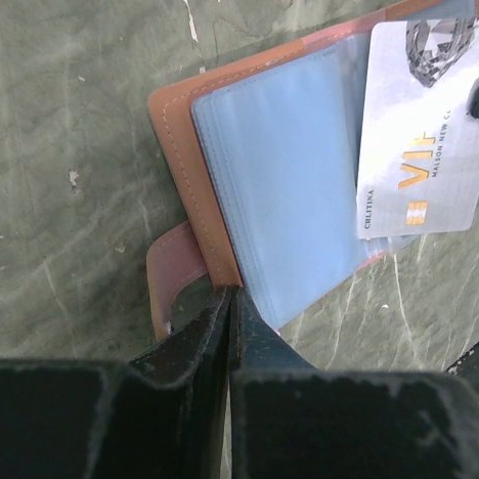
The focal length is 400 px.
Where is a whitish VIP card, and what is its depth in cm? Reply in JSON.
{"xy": [425, 150], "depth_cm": 16.0}
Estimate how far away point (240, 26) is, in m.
0.127
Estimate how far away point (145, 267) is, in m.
0.135
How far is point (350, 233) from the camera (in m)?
0.168
